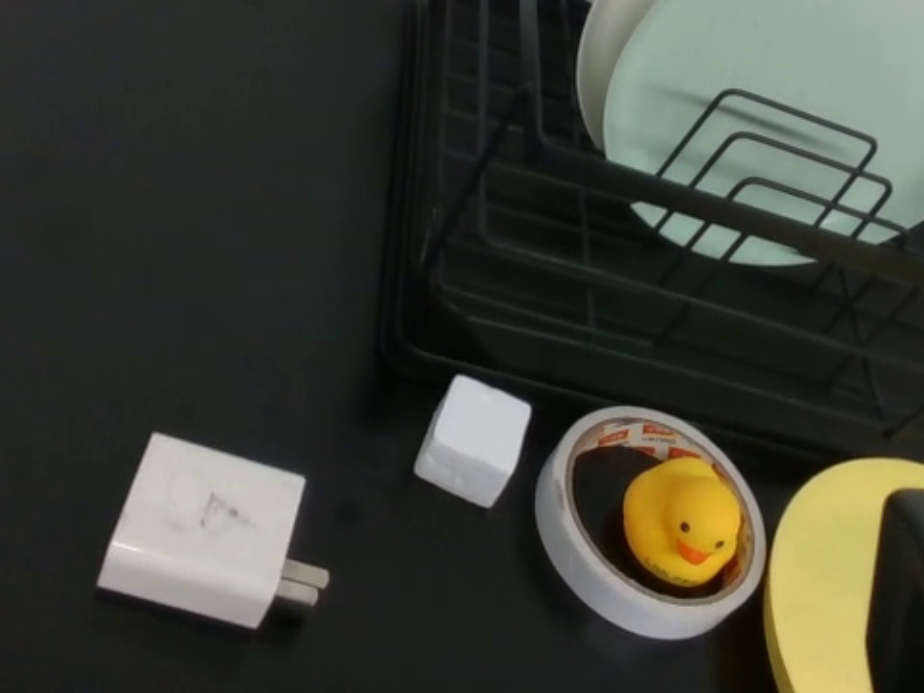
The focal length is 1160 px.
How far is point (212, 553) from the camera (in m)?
0.364
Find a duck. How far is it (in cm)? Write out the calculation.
Position in the image: (680, 509)
Edges: (638, 476), (725, 563)
Size in the image = √((725 − 638)² + (563 − 476)²) = 123 px
Real size ≈ 4.7 cm
Distance from the camera = focal length × real size / size in the image = 1160 × 4.7 / 123 = 44.3 cm
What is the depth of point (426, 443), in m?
0.443
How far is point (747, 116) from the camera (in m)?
0.548
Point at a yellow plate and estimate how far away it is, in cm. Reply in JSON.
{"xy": [821, 580], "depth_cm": 48.7}
